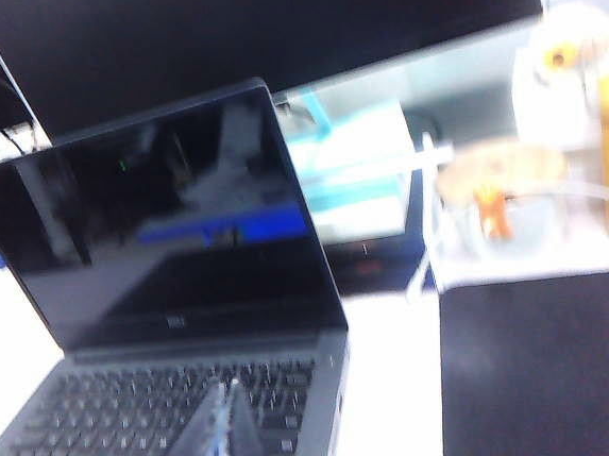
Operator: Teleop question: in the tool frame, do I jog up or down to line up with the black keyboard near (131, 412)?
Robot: down
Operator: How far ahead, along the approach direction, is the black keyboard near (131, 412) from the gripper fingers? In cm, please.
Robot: 19.2 cm
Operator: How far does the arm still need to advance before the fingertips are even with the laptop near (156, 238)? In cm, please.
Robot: 27.5 cm
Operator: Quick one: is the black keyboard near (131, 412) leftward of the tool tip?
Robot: yes
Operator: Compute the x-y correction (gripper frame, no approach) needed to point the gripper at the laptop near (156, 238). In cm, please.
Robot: 9.9 cm to the left; 16.6 cm down
